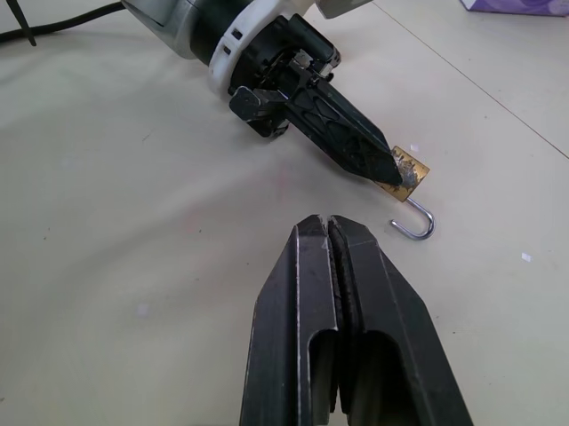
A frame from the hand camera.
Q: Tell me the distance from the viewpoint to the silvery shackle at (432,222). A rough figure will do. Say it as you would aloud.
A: Twenty-one centimetres
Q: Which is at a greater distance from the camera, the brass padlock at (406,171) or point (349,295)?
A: The brass padlock at (406,171)
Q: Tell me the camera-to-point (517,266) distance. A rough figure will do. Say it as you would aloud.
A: Twenty centimetres
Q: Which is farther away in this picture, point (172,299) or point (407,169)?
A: Point (407,169)
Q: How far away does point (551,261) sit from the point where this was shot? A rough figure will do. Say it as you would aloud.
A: Twenty centimetres
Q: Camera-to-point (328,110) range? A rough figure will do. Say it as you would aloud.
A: Eighteen centimetres
